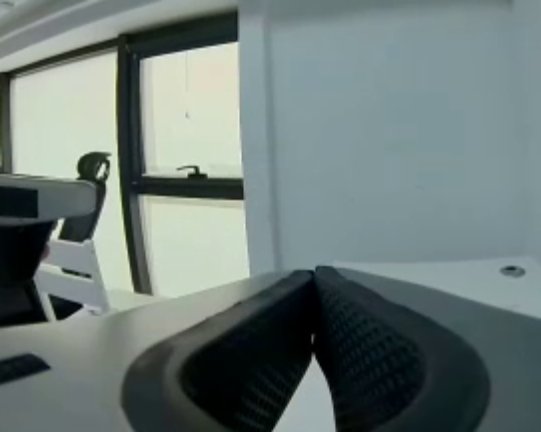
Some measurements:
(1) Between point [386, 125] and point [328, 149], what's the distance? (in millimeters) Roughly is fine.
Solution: Point [328, 149] lies at a distance from point [386, 125] of about 225 millimetres.
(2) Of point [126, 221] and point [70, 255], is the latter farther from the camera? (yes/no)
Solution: no
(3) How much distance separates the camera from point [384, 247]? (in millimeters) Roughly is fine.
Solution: The distance from the camera to point [384, 247] comes out to 1078 millimetres.
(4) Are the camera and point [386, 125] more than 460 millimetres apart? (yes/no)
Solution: yes
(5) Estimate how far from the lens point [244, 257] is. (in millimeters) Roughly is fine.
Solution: From the lens, point [244, 257] is about 1651 millimetres away.
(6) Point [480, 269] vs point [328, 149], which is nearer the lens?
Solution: In this photo, of point [480, 269] and point [328, 149], the one closer to the camera is point [480, 269].
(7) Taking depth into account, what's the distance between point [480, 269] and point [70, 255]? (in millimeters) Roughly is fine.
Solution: The Euclidean distance from point [480, 269] to point [70, 255] measures 1246 millimetres.
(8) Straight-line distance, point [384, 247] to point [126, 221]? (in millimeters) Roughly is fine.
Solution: Taking depth into account, point [384, 247] and point [126, 221] are 1455 millimetres apart.
